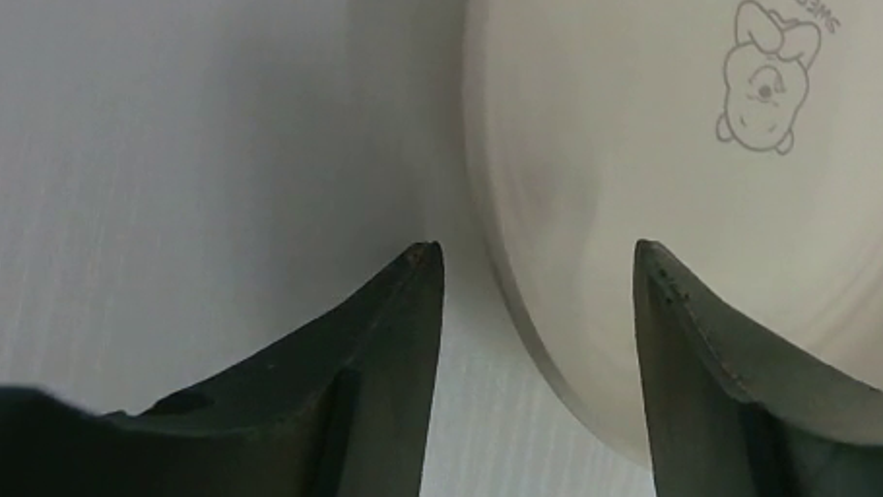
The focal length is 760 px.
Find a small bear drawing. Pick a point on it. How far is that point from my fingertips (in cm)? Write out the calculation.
Where the fingertips would meet: pixel (534, 262), depth ≈ 14.9 cm
Small bear drawing: pixel (767, 65), depth ≈ 19.4 cm
Ahead = object depth - fingertip depth = 19.4 - 14.9 = 4.5 cm
Right of the fingertips ≈ 6.0 cm
Down from the fingertips ≈ -4.5 cm
Distance = √(ahead² + right² + down²) = √(4.5² + 6.0² + (-4.5)²) = 8.7 cm
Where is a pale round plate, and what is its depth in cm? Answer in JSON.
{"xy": [763, 8], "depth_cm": 19.0}
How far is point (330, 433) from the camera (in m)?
0.07
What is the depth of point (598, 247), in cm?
17.2
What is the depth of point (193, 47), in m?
0.12
